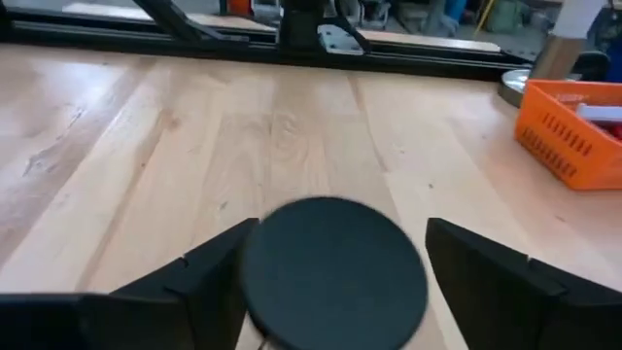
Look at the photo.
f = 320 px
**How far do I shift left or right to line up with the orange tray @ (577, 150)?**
Around 21.1 cm right.

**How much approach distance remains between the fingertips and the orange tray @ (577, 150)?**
It's 15.6 cm.

